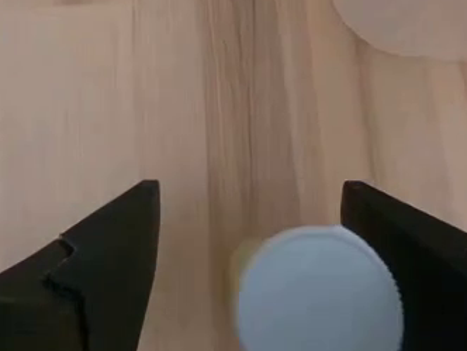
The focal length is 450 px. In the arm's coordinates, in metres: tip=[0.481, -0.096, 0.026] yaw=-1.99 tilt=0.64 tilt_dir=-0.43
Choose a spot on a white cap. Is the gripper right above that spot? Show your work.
White cap: at (314, 292)
Spot straight below the gripper: (251, 202)
Offset right in the picture ≈ 0.004 m
Offset up in the picture ≈ -0.019 m
Picture right, in the arm's axes = (cos(yaw), sin(yaw)) = (cos(-1.99), sin(-1.99)) = (-0.407, -0.913)
Picture up, in the arm's axes = (-sin(yaw), cos(yaw)) = (0.913, -0.407)
Move = offset right × picture right + offset up × picture up = 0.004 × (-0.407, -0.913) + (-0.019) × (0.913, -0.407) = (-0.019, 0.004) m
Goal = tip + move = (0.481, -0.096) + (-0.019, 0.004) = (0.462, -0.092) m
Length of the move = √((-0.019)² + 0.004²) = 0.019 m
Lined up (within 0.02 m)? 0.019 < 0.02, so yes
